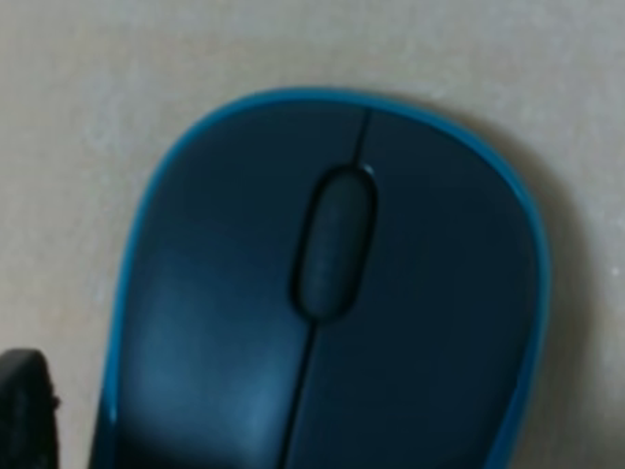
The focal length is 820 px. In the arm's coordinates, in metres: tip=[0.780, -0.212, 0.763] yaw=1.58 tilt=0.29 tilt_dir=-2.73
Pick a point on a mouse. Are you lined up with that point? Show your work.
Mouse: at (331, 304)
Going straight down, the gripper lands at: (370, 408)
Offset right in the image ≈ -0.005 m
Offset up in the image ≈ 0.018 m
Image right, in the arm's axes = (cos(yaw), sin(yaw)) = (cos(1.58), sin(1.58)) = (-0.009, 1.000)
Image up, in the arm's axes = (-sin(yaw), cos(yaw)) = (-1.000, -0.009)
Move = offset right × image right + offset up × image up = -0.005 × (-0.009, 1.000) + 0.018 × (-1.000, -0.009) = (-0.018, -0.005) m
Goal = tip + move = (0.780, -0.212) + (-0.018, -0.005) = (0.762, -0.217) m
Distance to move = √((-0.018)² + (-0.005)²) = 0.019 m
Lined up (within 0.02 m)? 0.019 < 0.02, so yes
